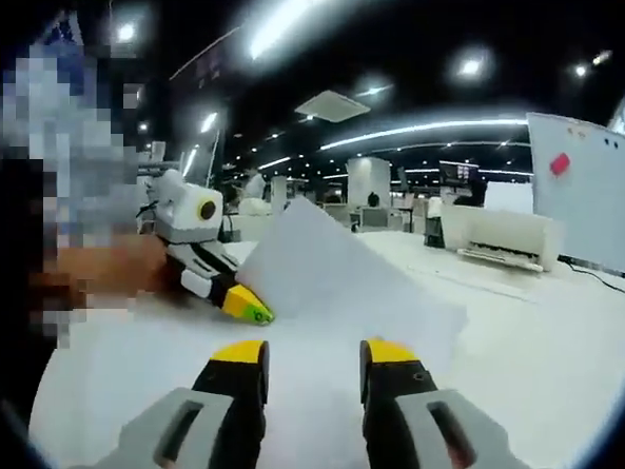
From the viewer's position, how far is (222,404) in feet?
0.17

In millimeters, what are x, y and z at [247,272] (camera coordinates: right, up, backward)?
(-66, -38, -216)

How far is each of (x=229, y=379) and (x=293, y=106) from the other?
399.8 centimetres

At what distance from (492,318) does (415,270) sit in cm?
23.1

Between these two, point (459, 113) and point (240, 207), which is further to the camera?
point (459, 113)

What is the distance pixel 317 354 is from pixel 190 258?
0.522ft

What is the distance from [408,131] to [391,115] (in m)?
0.55

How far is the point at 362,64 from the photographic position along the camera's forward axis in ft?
7.42

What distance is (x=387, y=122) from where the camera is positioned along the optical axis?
392.8 cm

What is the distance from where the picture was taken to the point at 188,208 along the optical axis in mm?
211

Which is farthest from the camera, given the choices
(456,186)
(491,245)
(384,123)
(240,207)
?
(384,123)

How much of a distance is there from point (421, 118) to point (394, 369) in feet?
15.06

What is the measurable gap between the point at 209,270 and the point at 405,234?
0.99 meters

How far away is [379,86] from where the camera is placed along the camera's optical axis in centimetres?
271.5

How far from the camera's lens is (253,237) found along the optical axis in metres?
2.03

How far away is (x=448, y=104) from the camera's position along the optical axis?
2.76 metres

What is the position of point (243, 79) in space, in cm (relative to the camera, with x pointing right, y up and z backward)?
(-24.6, 56.2, -63.0)

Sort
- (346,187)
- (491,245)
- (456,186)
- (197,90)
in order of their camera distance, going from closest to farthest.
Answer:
(491,245) → (197,90) → (456,186) → (346,187)

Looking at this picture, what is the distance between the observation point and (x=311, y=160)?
5.30m

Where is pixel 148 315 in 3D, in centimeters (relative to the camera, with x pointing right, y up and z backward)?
(-19.5, -9.4, -19.6)

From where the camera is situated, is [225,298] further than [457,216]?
No

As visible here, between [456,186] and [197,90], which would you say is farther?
[456,186]

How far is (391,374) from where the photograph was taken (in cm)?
7.0
